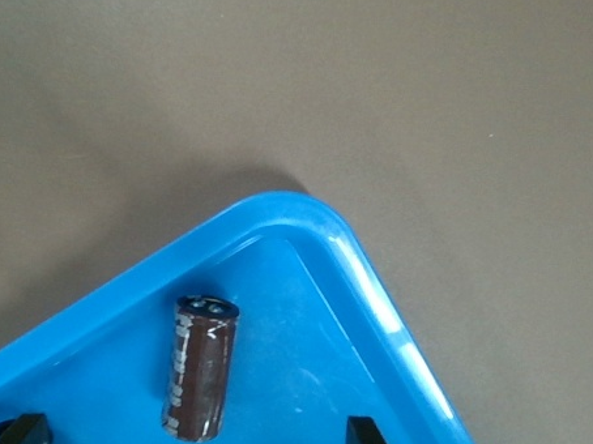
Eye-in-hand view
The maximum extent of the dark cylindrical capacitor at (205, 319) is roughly 6.4 cm.
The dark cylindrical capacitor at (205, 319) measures 2.4 cm across.
